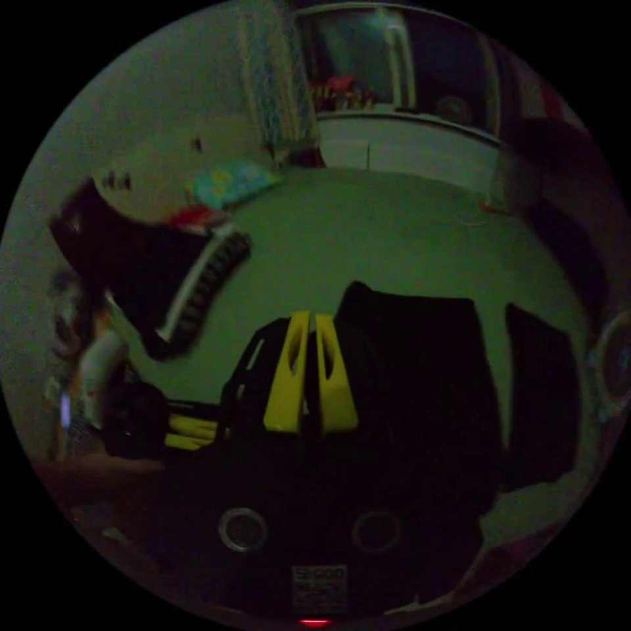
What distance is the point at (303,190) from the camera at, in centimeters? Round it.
101

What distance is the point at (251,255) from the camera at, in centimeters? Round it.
64

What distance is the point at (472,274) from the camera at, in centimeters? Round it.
46

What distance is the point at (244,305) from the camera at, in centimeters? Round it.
50

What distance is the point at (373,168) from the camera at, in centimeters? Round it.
127

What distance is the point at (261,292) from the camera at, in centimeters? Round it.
52

